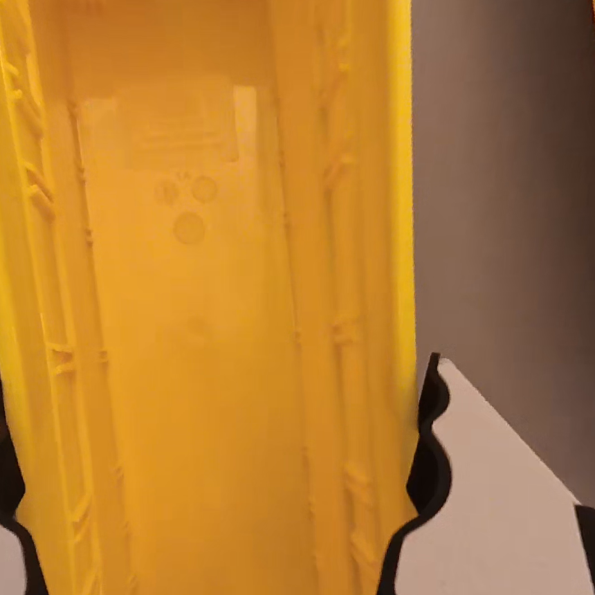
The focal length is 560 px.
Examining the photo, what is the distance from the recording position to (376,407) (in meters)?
0.15

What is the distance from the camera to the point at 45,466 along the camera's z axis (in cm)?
12.9

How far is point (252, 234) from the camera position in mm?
216

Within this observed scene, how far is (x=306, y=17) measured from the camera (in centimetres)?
19.0

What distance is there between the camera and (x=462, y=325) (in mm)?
283

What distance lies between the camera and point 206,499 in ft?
0.69

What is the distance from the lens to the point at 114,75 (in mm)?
207

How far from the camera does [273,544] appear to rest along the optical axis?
0.707ft

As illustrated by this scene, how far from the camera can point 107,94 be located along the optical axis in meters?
0.21
